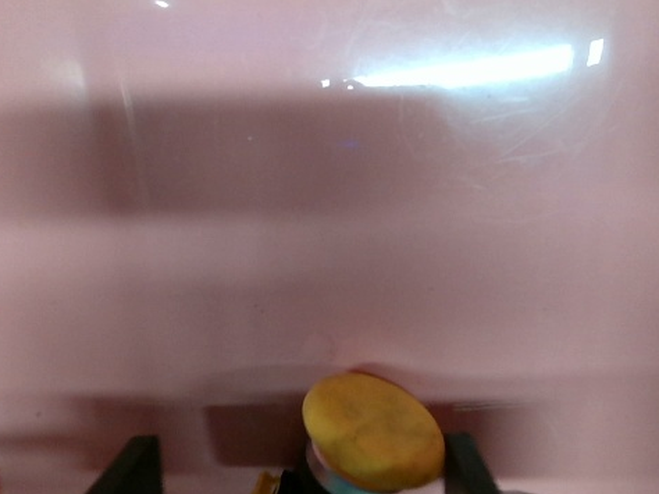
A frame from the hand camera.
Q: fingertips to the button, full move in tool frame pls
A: right 1.9 centimetres, up 1.9 centimetres and back 1.9 centimetres
